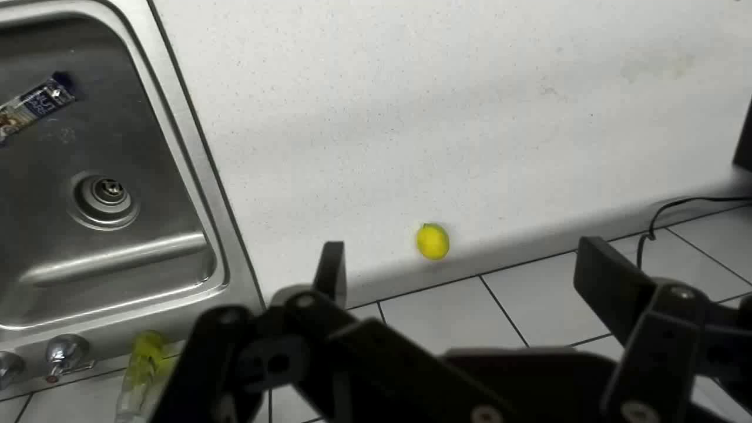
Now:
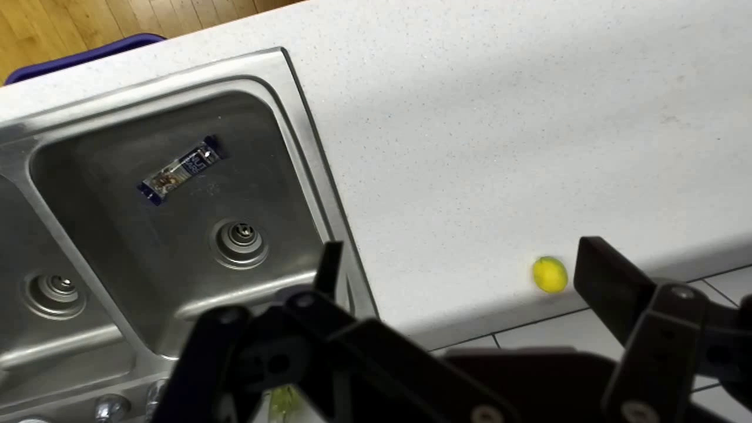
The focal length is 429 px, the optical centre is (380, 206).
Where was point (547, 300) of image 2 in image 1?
[432, 268]
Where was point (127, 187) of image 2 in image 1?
out of view
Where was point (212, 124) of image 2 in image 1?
[63, 58]
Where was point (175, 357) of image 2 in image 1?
[16, 327]
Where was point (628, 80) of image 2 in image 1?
[510, 46]
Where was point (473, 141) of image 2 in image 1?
[356, 97]
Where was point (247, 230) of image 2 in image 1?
[115, 187]
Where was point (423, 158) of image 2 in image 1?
[303, 112]
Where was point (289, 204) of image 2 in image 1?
[161, 158]
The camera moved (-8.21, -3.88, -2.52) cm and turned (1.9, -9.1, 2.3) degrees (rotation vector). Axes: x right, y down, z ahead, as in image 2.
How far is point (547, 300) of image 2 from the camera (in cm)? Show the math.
Match in image 1: (432, 268)
Lens distortion: small
Corrected for the turn = (432, 268) rotated by (-1.9, 9.1, -2.3) degrees = (506, 281)
Shift in x = 506 - 547 = -41 px
Pixels from centre = 506 - 380 = 126 px
Depth = (focal length * move right - pixels from centre * move ahead) / shift = (429 * (-8.21) - 126 * (-2.52)) / (-41) = (-3522.09 - (-317.52)) / (-41) = -3204.57 / (-41) = 78.2 cm
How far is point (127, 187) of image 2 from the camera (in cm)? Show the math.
Match in image 1: out of view, so can't triangulate
Depth ~ 74.7 cm
